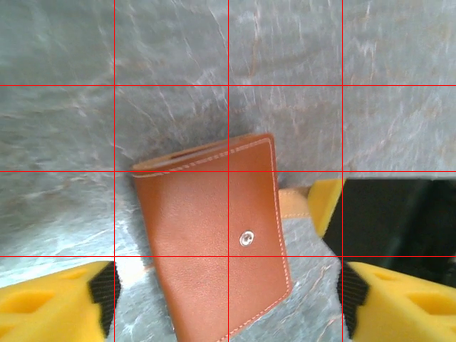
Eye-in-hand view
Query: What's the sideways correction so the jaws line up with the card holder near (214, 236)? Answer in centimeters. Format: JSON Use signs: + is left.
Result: {"left_cm": 0.7}
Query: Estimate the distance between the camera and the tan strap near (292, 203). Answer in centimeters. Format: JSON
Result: {"result_cm": 18.1}
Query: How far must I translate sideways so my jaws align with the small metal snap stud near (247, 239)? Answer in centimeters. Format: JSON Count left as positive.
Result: {"left_cm": -1.0}
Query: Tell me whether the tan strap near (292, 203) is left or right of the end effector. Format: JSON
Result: {"result": "right"}
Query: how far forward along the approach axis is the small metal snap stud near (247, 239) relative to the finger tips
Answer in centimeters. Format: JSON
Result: {"result_cm": 5.0}
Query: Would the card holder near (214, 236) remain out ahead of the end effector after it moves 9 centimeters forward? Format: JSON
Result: {"result": false}
